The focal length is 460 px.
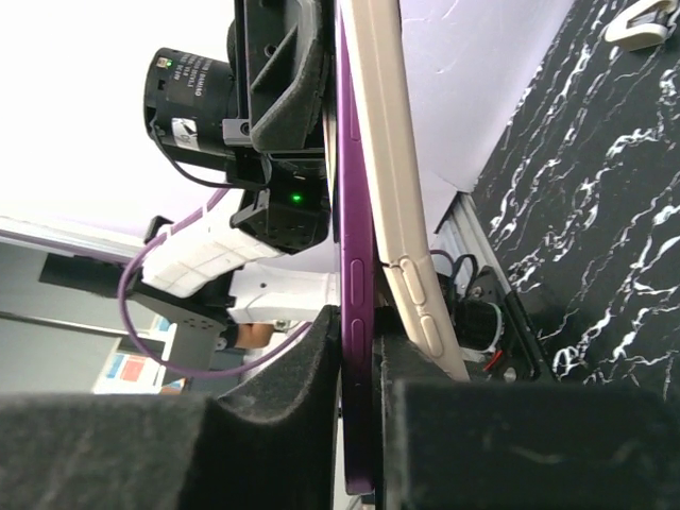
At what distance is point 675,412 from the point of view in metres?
0.32

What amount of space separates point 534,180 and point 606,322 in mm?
235

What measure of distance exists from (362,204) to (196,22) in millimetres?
628

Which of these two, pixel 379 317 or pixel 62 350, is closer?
pixel 379 317

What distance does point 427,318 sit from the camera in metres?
0.11

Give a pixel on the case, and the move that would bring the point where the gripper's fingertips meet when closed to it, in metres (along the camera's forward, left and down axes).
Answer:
(402, 213), offset (-0.049, -0.007, -0.028)

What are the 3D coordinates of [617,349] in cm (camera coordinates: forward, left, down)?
(38.3, -24.6, 8.3)

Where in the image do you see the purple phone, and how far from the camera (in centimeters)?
(356,267), 11.1 centimeters

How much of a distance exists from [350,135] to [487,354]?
1.721ft

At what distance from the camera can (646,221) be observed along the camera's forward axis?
15.15 inches

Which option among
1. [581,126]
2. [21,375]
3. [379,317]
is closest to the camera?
[379,317]

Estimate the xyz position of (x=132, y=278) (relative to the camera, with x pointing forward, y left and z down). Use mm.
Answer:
(498, 213, 25)

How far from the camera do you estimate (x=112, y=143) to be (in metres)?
0.73

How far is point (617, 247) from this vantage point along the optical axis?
1.347ft

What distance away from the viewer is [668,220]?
362 mm

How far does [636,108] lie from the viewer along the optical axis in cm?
42.9

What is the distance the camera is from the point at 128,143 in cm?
73.3

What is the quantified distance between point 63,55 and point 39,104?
0.09 meters

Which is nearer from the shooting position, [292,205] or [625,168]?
[292,205]
